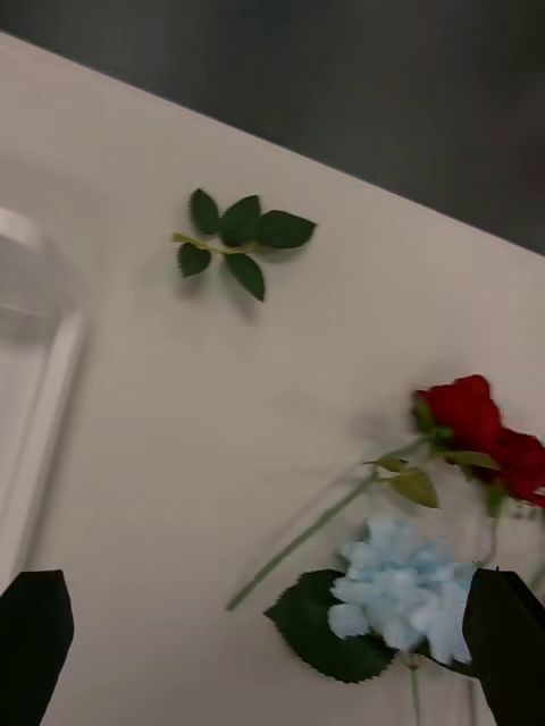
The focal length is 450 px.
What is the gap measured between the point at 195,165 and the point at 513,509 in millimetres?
497

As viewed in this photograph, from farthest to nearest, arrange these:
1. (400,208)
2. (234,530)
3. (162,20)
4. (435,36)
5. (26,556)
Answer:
1. (435,36)
2. (162,20)
3. (400,208)
4. (234,530)
5. (26,556)

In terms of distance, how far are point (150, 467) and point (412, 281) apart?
32.8 cm

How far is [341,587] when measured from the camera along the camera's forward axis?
364 mm

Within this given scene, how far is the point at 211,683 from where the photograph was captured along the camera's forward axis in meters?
0.349

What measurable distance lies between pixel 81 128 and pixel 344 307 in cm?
27.8

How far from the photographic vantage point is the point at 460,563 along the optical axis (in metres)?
0.459

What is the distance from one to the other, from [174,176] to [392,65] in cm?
146.0

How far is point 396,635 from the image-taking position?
31.2cm

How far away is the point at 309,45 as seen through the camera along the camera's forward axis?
4.420 feet

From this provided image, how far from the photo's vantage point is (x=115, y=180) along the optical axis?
367mm

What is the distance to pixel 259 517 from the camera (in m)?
0.381

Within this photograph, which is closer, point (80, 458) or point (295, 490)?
point (80, 458)

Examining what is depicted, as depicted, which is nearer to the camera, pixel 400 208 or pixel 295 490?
pixel 295 490

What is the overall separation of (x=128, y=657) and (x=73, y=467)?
0.148 meters

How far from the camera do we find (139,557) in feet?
1.112

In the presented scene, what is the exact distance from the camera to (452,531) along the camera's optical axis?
0.461 metres

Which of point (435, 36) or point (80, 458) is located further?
point (435, 36)

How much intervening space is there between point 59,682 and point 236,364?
26.5 centimetres

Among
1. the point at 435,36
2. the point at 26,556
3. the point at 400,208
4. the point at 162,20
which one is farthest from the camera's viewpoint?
the point at 435,36

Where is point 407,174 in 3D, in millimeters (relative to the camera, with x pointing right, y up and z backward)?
(443, 613, -1432)

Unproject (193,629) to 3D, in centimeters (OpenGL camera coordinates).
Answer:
(-6.0, -21.0, -34.9)

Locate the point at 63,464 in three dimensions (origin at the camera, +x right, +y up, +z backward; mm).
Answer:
(-152, -75, -326)
